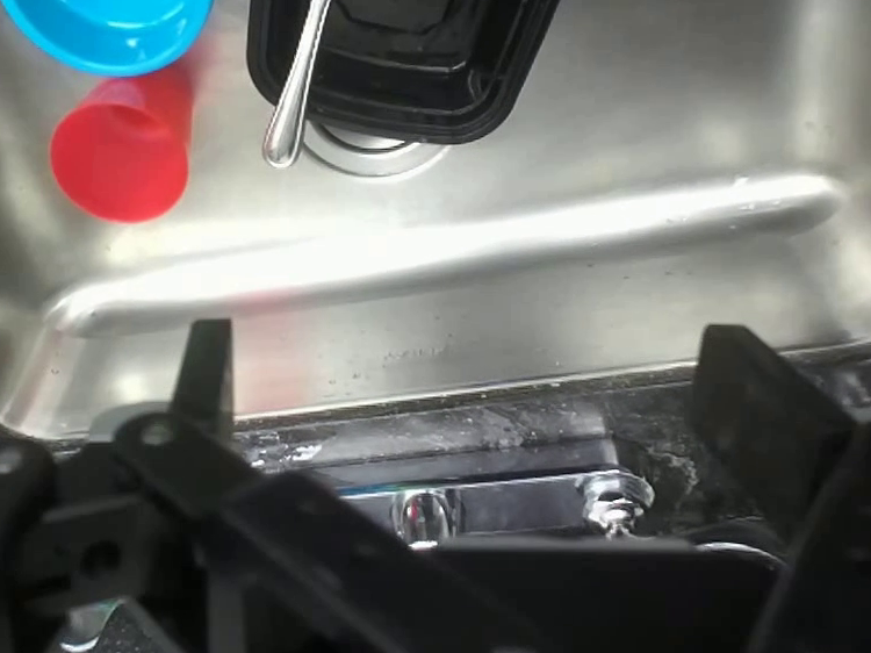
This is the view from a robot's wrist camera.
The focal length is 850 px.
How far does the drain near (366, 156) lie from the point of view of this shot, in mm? Approximately 550 mm
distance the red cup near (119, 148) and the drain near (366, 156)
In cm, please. Approximately 16.2 cm
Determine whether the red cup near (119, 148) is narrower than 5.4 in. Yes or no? Yes
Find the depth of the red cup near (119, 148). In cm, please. Approximately 47.0 cm
